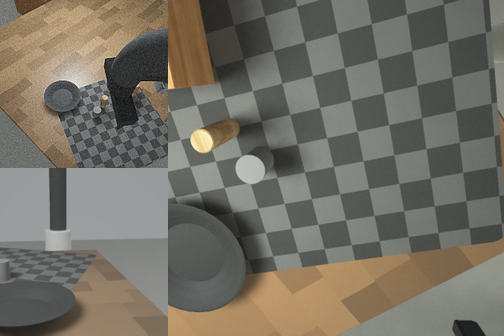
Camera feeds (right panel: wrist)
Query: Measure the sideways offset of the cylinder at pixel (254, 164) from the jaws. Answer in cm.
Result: 5.1 to the left
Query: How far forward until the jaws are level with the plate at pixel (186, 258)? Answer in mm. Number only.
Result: 222
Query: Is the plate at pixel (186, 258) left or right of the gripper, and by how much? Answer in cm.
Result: 14.6 to the left
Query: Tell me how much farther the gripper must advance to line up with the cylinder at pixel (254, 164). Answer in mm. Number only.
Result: 189
